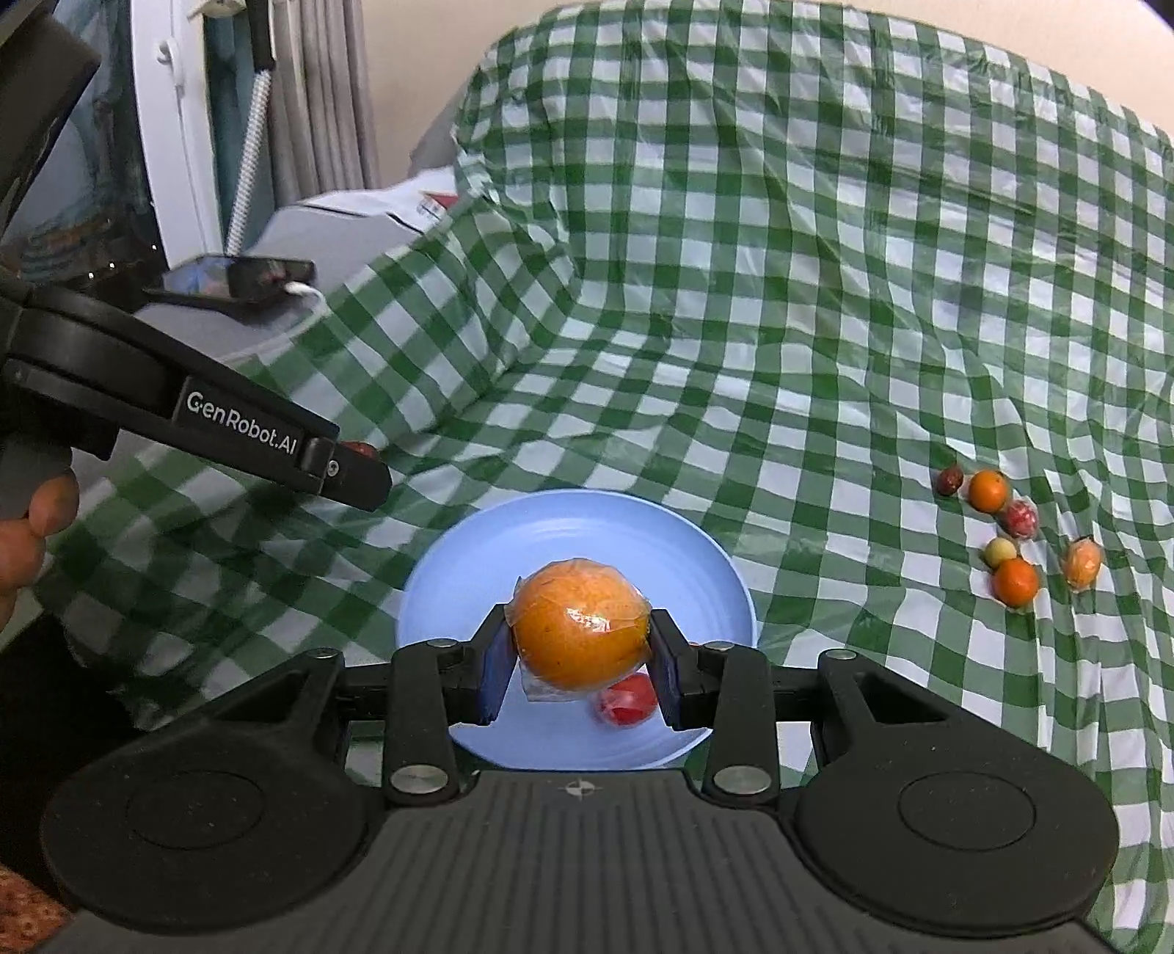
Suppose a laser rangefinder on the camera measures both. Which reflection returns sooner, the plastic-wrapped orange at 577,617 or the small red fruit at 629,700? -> the plastic-wrapped orange
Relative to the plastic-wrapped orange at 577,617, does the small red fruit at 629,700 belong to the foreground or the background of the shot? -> the background
